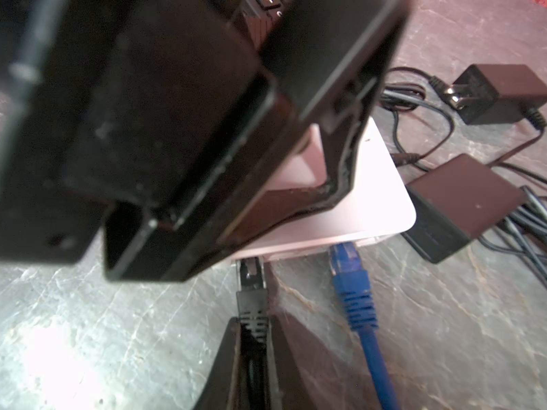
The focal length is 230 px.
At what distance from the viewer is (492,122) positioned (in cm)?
19.7

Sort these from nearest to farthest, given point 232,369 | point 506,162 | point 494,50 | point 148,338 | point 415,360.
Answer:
point 232,369 < point 148,338 < point 415,360 < point 506,162 < point 494,50

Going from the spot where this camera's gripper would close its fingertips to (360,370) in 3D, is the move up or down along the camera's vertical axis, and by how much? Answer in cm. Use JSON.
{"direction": "down", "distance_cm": 1.8}

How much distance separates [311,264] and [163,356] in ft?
0.246

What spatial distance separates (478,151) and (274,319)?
0.620 ft

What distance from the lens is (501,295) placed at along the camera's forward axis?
5.34 inches

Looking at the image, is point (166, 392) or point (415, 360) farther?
point (415, 360)

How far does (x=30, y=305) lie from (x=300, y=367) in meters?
0.116

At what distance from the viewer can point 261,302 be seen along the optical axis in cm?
9.2

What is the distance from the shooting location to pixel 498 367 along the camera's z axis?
0.119m

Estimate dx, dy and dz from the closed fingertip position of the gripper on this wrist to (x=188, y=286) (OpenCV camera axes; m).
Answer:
(-0.028, -0.013, 0.007)

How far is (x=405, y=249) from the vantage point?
0.135 m

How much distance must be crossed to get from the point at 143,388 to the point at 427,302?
0.438ft

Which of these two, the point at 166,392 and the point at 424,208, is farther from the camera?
the point at 424,208

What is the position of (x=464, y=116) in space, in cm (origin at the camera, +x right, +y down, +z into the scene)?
(14.6, -6.5, 19.3)

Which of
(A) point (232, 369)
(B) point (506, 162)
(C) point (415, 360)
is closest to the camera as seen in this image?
(A) point (232, 369)

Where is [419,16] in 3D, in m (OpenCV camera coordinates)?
(0.154, -0.190, 0.260)

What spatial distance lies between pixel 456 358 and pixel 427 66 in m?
0.216

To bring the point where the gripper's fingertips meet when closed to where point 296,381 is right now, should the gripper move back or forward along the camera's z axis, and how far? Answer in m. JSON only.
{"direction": "back", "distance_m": 0.031}

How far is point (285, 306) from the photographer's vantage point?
0.107 m

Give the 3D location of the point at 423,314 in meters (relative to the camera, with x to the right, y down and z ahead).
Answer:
(0.072, 0.050, 0.122)

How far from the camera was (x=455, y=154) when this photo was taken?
0.176 m

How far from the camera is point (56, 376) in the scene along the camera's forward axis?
0.080 meters

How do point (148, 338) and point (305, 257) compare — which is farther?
point (305, 257)

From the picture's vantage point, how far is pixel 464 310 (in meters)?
0.128

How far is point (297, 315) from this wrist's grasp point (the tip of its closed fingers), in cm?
2.5

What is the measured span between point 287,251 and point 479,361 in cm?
10.1
